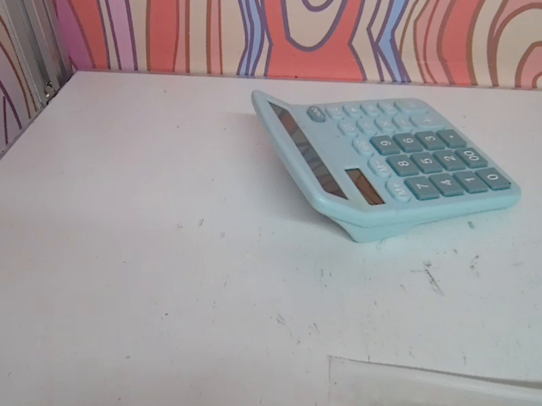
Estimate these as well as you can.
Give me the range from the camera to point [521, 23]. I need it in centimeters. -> 41.5 cm
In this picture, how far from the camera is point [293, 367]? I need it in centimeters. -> 21.3 cm
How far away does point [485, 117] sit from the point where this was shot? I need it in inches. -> 14.7 in
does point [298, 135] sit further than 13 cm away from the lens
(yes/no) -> yes
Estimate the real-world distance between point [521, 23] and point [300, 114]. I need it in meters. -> 0.227 m
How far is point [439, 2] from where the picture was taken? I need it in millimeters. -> 412 mm
